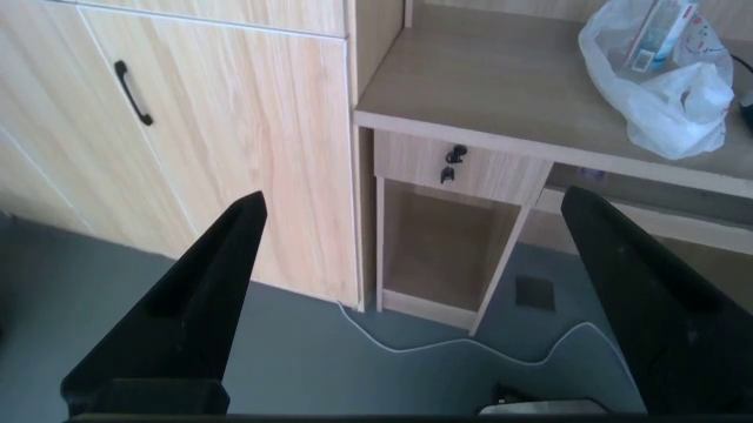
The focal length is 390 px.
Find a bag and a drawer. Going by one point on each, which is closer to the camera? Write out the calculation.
Bag: pixel (673, 103), depth ≈ 51.2 cm
Drawer: pixel (502, 176), depth ≈ 64.6 cm
Compare the depths: 51.2 < 64.6
Answer: bag
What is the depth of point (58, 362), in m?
1.01
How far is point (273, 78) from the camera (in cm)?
60.5
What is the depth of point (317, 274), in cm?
98.8
